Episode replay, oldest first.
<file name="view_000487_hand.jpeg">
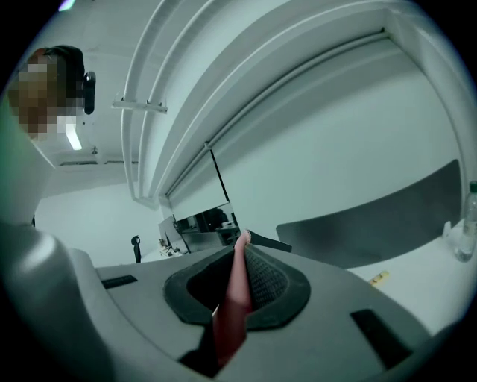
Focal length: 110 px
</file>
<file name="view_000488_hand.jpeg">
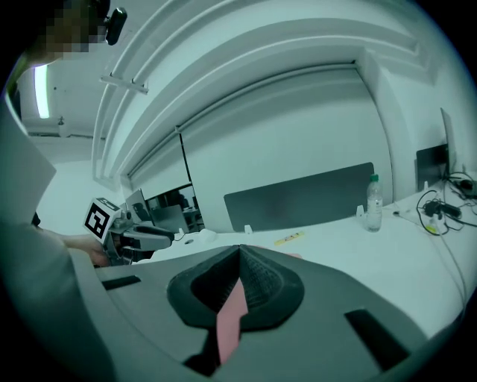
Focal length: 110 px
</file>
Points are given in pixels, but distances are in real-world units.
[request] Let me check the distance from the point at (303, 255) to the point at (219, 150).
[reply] Best guess: 90.4 centimeters.
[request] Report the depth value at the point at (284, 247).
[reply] Roughly 42.7 centimeters from the viewpoint.
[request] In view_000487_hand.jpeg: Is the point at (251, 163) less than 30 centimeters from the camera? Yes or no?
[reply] no
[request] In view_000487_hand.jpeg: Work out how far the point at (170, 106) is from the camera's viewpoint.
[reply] Somewhere near 78.4 centimeters.
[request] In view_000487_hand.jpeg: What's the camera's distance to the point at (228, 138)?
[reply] 88.9 centimeters.
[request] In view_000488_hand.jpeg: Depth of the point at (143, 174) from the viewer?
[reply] Roughly 148.3 centimeters from the viewpoint.
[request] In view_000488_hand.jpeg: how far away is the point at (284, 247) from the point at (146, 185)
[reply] Close to 201.3 centimeters.
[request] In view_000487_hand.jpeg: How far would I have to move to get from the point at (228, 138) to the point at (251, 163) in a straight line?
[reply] Looks like 31.5 centimeters.
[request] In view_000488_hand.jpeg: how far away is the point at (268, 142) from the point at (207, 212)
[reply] roughly 83.3 centimeters
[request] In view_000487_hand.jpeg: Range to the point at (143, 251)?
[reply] Around 190.8 centimeters.
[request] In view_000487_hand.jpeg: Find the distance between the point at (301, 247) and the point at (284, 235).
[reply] ~8.5 centimeters
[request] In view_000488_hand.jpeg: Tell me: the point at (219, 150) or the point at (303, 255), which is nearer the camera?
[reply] That would be the point at (303, 255).
